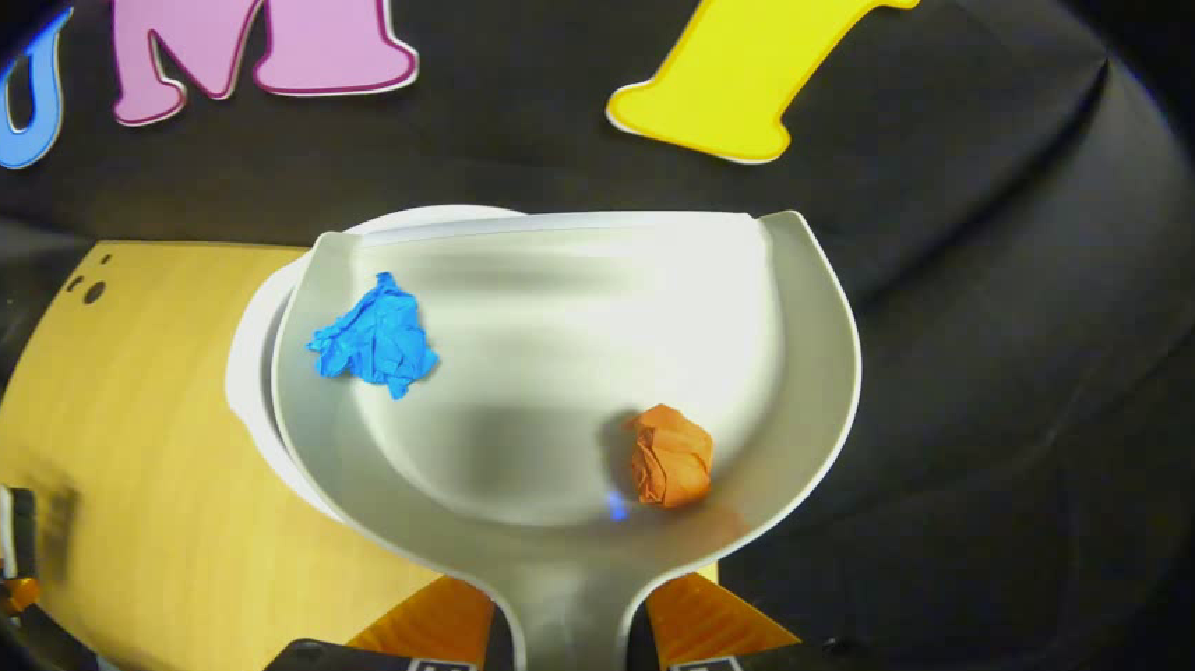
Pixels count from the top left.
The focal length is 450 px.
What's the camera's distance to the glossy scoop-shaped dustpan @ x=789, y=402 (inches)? 5.9 inches.
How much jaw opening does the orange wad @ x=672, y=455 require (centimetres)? 2.9 centimetres.
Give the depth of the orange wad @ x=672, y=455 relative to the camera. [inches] 5.7 inches.
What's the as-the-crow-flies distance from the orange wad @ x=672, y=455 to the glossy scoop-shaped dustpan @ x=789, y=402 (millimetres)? 50 millimetres.
